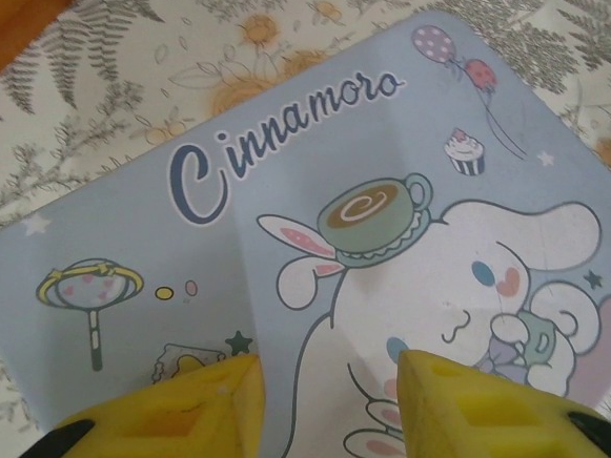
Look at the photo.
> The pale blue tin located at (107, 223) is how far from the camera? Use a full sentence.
From where the picture was taken, the pale blue tin located at (107, 223) is about 0.113 m away.
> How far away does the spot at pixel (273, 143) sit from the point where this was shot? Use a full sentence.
In camera coordinates, the spot at pixel (273, 143) has a depth of 0.125 m.
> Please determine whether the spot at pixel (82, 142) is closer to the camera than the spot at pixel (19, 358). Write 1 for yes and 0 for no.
0
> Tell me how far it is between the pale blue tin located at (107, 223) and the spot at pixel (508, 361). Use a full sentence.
From the pale blue tin located at (107, 223) to the spot at pixel (508, 361) it is 0.113 m.
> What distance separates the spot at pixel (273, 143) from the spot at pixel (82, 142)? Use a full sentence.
The 3D distance between the spot at pixel (273, 143) and the spot at pixel (82, 142) comes to 0.113 m.
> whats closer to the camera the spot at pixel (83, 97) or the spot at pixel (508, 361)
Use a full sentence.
Comparing how far the spot at pixel (83, 97) and the spot at pixel (508, 361) are from the camera, the nearer is the spot at pixel (508, 361).
